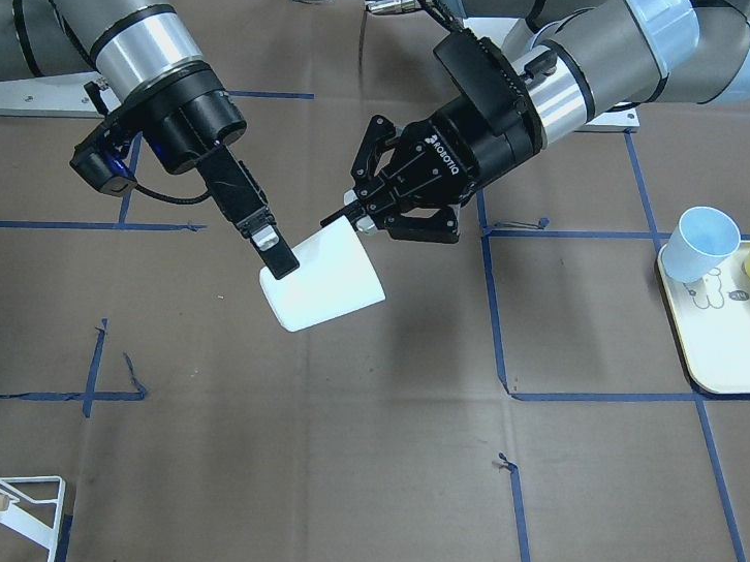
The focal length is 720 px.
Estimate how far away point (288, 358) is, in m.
0.87
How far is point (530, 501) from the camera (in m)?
0.81
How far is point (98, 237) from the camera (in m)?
0.95
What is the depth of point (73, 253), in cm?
93.7
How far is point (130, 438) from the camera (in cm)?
82.3
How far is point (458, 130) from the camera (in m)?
0.56
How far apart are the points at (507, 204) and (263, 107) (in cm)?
39.0
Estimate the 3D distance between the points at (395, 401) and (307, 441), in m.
0.11
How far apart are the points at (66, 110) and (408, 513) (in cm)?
74.2
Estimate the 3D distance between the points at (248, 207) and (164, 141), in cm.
9.7
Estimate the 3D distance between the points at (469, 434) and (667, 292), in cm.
33.9
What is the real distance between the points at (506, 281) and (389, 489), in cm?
31.6
